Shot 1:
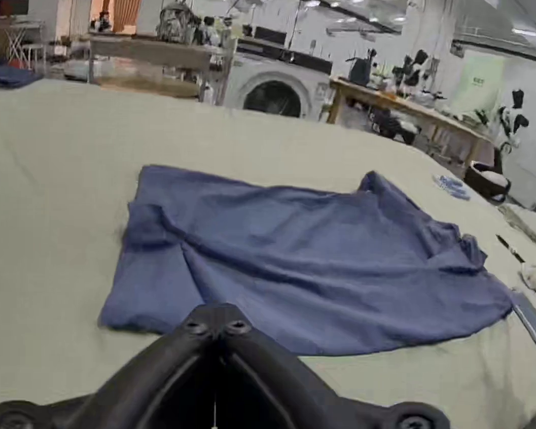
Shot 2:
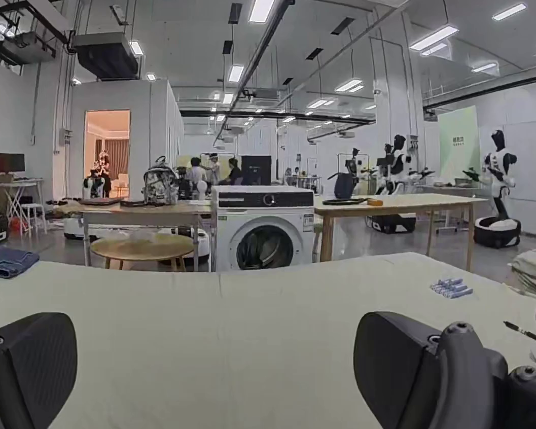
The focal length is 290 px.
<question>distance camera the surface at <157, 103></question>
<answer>591.3 cm.</answer>
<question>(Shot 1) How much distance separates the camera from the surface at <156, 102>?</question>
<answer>86.7 cm.</answer>
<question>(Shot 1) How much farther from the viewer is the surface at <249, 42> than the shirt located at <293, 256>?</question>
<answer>97.8 cm.</answer>
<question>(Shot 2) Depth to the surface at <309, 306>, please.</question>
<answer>85.9 cm.</answer>
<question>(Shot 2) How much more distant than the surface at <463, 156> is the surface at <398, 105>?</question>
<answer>192.1 cm.</answer>
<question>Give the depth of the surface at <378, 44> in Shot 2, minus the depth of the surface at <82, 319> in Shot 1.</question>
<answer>614.5 cm.</answer>
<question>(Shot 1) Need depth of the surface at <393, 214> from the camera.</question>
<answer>56.6 cm.</answer>
